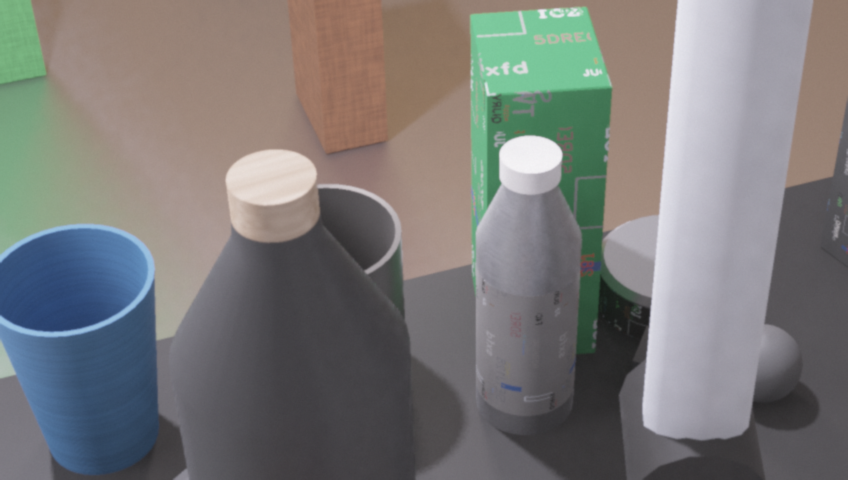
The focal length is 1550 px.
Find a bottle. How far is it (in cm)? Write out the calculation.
Location: (527, 294)
Edges: (476, 285), (578, 285)
Apparent span = 578 - 476 = 102 px
Physical span ≈ 5.2 cm
Distance = focal length · physical span / apparent span = 1550 · 5.2 / 102 = 79.0 cm
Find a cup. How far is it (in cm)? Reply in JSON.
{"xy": [91, 366], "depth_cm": 76.6}
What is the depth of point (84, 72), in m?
2.74
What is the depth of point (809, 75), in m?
2.68
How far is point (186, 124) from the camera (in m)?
2.61
